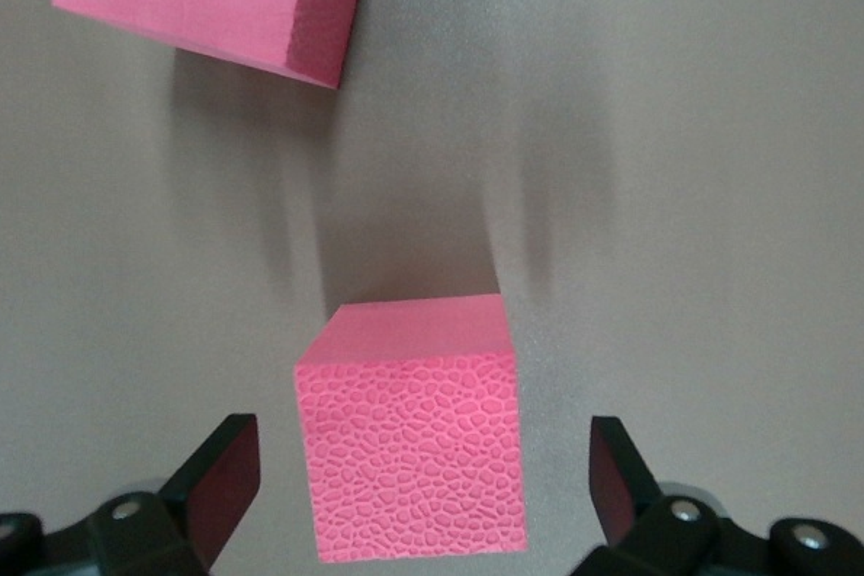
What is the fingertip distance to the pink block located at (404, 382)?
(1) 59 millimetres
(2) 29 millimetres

(2) 29 millimetres

